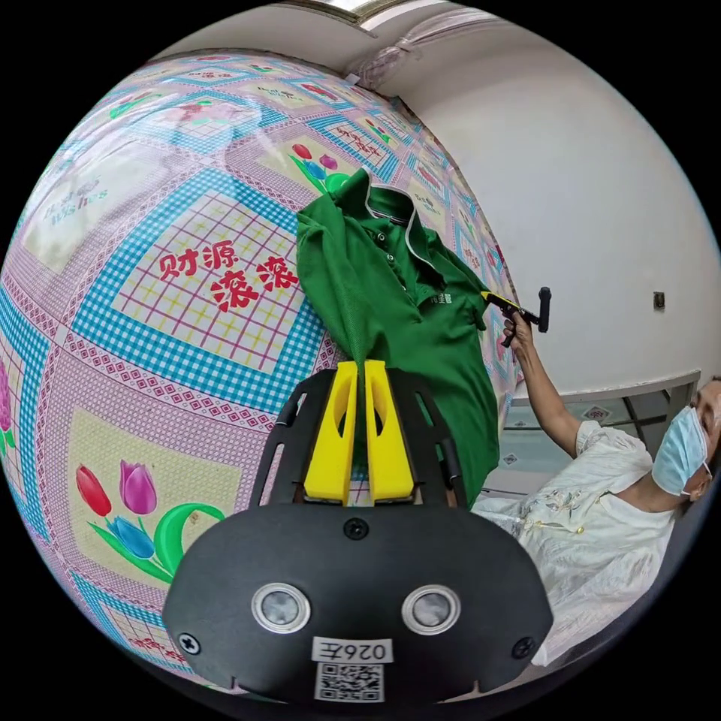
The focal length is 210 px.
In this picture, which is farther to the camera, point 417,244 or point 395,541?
point 417,244

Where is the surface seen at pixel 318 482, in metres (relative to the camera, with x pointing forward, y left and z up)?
(0.063, 0.015, -0.039)

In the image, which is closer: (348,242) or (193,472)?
(193,472)

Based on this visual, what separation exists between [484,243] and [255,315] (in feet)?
3.977

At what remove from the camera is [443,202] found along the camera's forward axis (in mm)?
628

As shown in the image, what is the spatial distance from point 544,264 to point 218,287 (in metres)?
1.466

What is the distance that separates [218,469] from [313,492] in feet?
0.492

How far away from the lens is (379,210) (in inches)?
12.82

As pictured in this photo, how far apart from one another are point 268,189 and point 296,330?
0.205 meters

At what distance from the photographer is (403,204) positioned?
33.0cm

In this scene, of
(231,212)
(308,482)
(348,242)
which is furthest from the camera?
(348,242)

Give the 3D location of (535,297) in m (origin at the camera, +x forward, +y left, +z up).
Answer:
(1.019, -1.053, 0.425)

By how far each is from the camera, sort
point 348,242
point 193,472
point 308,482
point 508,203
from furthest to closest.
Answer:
1. point 508,203
2. point 348,242
3. point 193,472
4. point 308,482

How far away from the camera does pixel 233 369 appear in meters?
0.170

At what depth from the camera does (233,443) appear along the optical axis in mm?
160

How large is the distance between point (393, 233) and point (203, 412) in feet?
1.238

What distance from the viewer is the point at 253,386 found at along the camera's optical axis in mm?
180

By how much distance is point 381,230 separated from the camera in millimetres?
310

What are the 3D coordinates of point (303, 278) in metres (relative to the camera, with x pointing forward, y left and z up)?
(0.203, 0.064, 0.091)

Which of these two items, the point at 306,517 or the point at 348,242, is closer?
the point at 306,517

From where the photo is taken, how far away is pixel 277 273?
0.677 ft

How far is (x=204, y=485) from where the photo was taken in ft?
0.443

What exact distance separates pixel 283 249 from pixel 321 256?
1.87 inches
